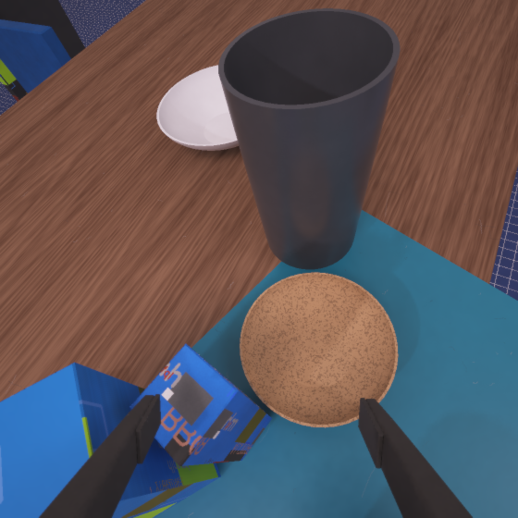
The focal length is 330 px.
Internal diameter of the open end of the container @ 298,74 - 106 mm
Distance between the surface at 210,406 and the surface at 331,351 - 169 mm
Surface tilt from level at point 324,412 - 40 degrees
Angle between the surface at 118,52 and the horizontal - 0 degrees
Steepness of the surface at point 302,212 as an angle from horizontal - 88 degrees
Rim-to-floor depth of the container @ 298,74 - 193 mm
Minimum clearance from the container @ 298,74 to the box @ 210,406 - 130 mm
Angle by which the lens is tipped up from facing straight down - 32 degrees
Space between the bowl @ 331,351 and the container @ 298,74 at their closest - 20 mm
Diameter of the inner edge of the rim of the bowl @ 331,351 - 128 mm
